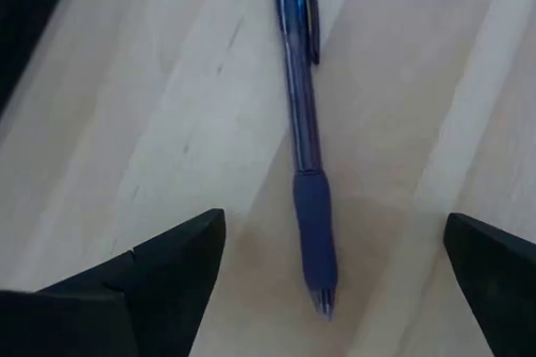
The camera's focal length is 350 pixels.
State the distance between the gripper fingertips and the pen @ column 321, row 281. 1.6 centimetres
